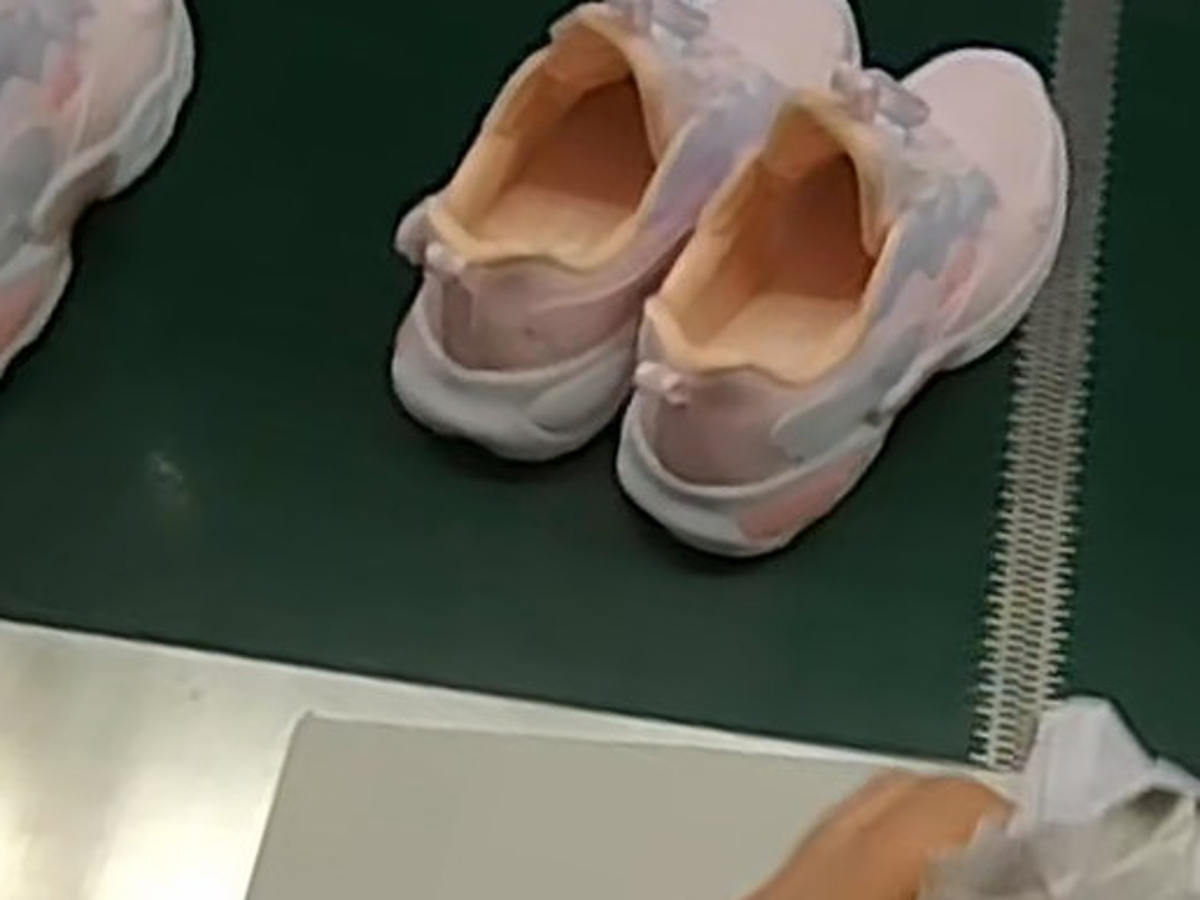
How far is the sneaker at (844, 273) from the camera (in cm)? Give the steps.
Opposite edges: (1022, 59), (668, 533)
Real span across the line of sight ≈ 19.8 cm
Apparent span = √((1022 − 668)² + (533 − 59)²) = 592 px
Focal length ≈ 1760 px
Distance from the camera = focal length × real span ÷ apparent span = 1760 × 19.8 ÷ 592 = 58.9 cm
